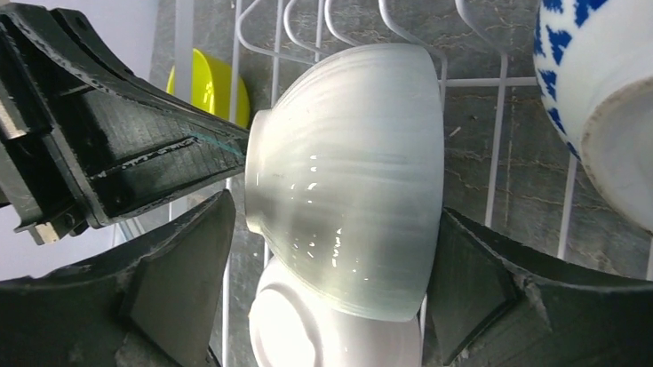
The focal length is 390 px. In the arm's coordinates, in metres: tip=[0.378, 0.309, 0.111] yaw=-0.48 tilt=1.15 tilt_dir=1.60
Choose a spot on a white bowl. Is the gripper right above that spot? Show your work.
White bowl: pixel (345, 171)
Spot straight below the gripper: (321, 198)
Error right in the image ≈ 0.026 m
Error up in the image ≈ 0.010 m
Image right, in the arm's axes = (cos(yaw), sin(yaw)) = (cos(-0.48), sin(-0.48)) = (0.887, -0.462)
Image up, in the arm's axes = (-sin(yaw), cos(yaw)) = (0.462, 0.887)
Move = error right · image right + error up · image up = 0.026 · (0.887, -0.462) + 0.010 · (0.462, 0.887) = (0.028, -0.003) m
New position = tip + move = (0.378, 0.309) + (0.028, -0.003) = (0.406, 0.306) m
Length of the move = √(0.028² + (-0.003)²) = 0.028 m
Lined up (within 0.02 m)? 0.028 ≥ 0.02, so no
